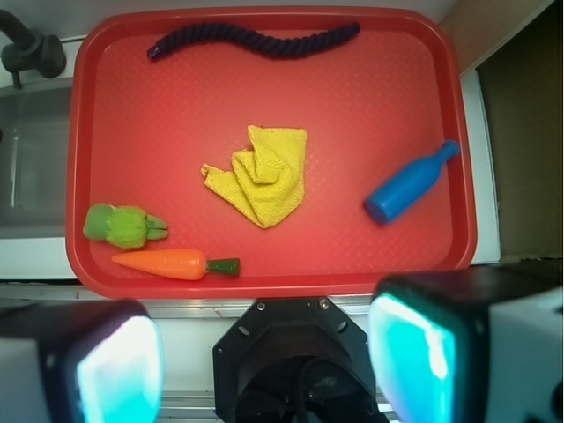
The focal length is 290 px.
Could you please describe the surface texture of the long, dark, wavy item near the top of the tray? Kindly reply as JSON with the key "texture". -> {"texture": "twisted, rope-like ridges"}
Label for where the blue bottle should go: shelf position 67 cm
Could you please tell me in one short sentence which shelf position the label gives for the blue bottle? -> The label gives a shelf position of 67 cm.
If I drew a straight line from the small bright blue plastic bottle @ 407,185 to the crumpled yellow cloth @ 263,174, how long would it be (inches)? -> Around 5.6 in
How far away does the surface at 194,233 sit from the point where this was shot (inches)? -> Around 11.5 in
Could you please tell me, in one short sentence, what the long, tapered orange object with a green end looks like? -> It looks like a carrot.
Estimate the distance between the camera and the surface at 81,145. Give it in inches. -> Around 11.4 in
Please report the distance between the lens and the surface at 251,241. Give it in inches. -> Around 11.5 in
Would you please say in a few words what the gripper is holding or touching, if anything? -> Nothing at all
